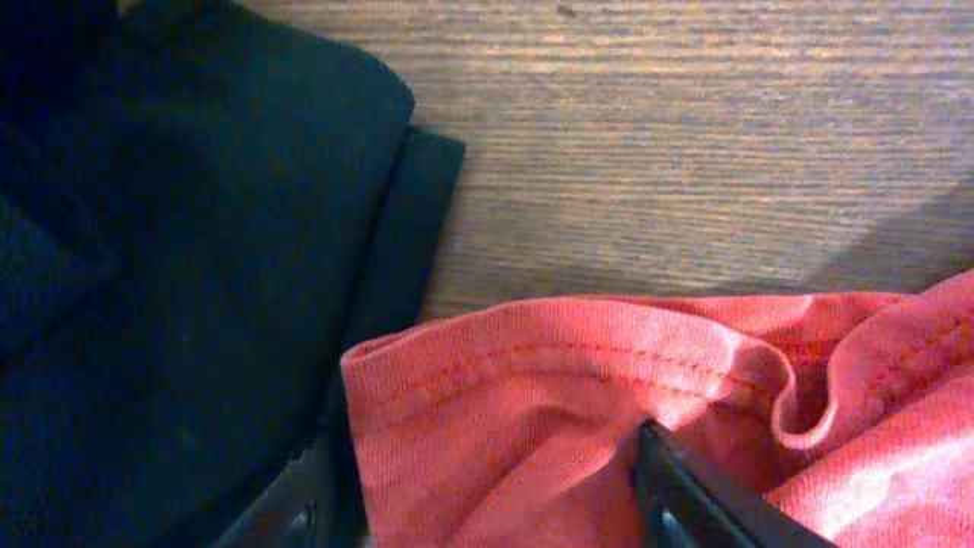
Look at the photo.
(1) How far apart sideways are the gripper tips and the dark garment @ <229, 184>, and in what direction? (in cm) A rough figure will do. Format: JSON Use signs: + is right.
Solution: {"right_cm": -5}
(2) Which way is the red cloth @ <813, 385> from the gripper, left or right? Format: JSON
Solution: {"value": "right"}
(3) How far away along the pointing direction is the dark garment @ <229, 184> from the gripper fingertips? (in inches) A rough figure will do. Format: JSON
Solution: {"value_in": 1}
